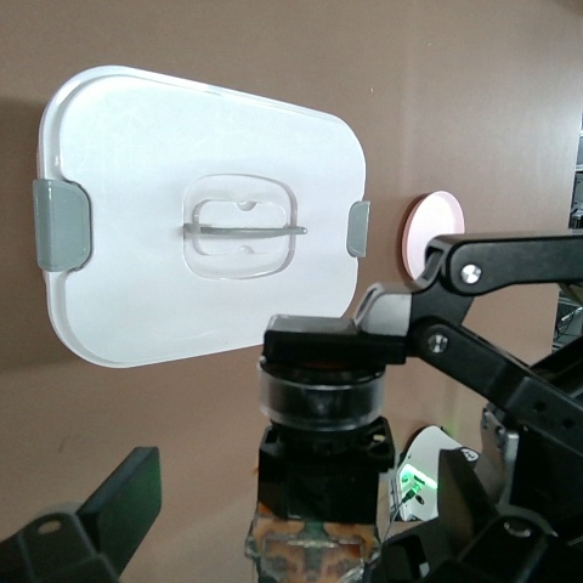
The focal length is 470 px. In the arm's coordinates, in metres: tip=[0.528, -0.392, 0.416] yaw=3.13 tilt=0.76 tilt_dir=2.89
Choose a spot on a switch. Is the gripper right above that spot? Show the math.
Switch: pixel (322, 480)
Going straight down, the gripper lands at: (298, 474)
Gap right in the image: about 0.000 m
Gap up in the image: about 0.004 m
Image right, in the arm's axes = (cos(yaw), sin(yaw)) = (cos(3.13), sin(3.13)) = (-1.000, 0.012)
Image up, in the arm's axes = (-sin(yaw), cos(yaw)) = (-0.012, -1.000)
Move = gap right * image right + gap up * image up = 0.000 * (-1.000, 0.012) + 0.004 * (-0.012, -1.000) = (0.000, -0.004) m
Target = tip + move = (0.528, -0.392) + (0.000, -0.004) = (0.528, -0.396) m
Distance to move = sqrt(0.000^2 + (-0.004)^2) = 0.004 m
Lined up (within 0.02 m)? 0.004 < 0.02, so yes
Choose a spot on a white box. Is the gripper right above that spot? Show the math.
White box: pixel (203, 231)
Going straight down, the gripper lands at: (298, 474)
Gap right in the image: about 0.099 m, after correcting for the viewing angle (in raw pixels, the point is left of the landing spot)
Gap up in the image: about 0.059 m
Image right, in the arm's axes = (cos(yaw), sin(yaw)) = (cos(3.13), sin(3.13)) = (-1.000, 0.012)
Image up, in the arm's axes = (-sin(yaw), cos(yaw)) = (-0.012, -1.000)
Move = gap right * image right + gap up * image up = 0.099 * (-1.000, 0.012) + 0.059 * (-0.012, -1.000) = (-0.100, -0.058) m
Target = tip + move = (0.528, -0.392) + (-0.100, -0.058) = (0.428, -0.450) m
Distance to move = sqrt((-0.100)^2 + (-0.058)^2) = 0.116 m
Lined up (within 0.02 m)? 0.116 >= 0.02, so no
